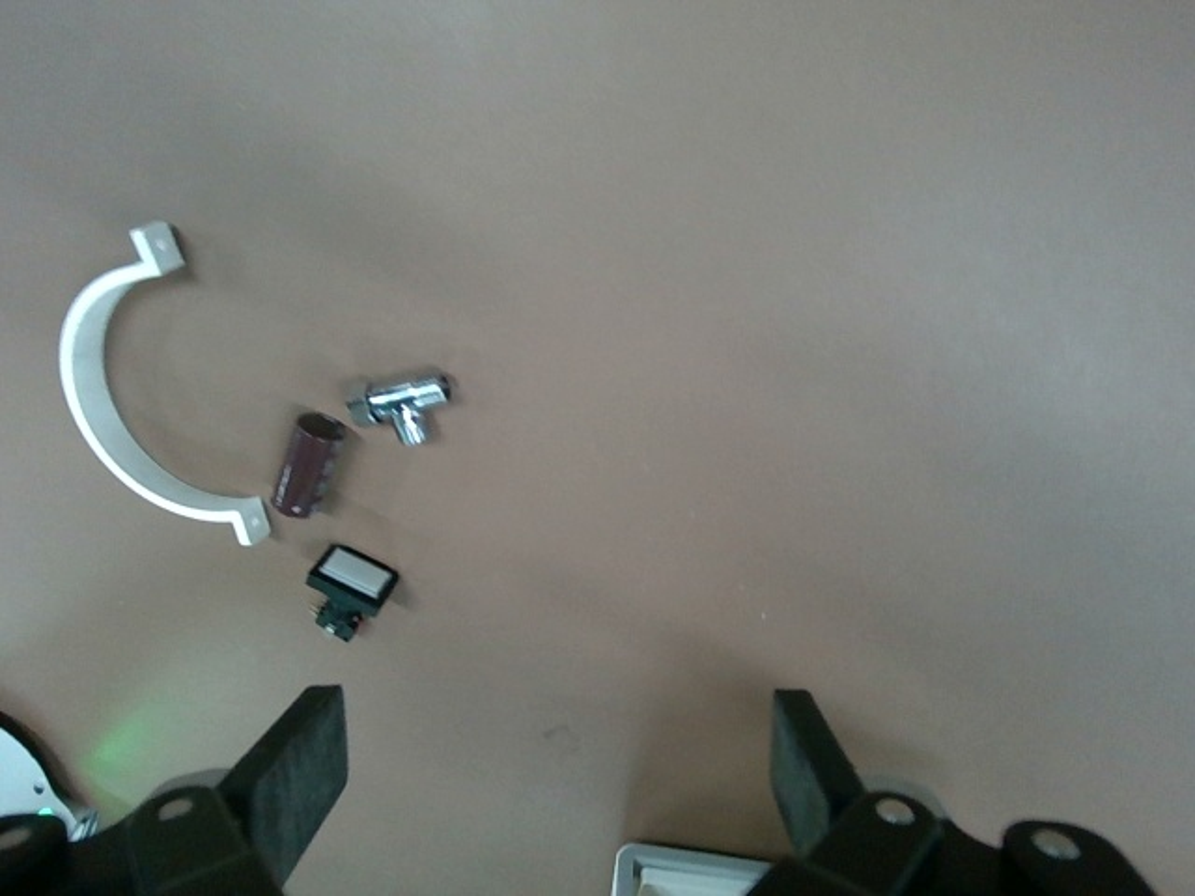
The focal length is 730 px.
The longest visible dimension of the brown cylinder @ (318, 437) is 2.6in.
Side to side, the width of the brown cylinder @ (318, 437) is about 1.1in.
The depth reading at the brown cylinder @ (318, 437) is 16.9in.
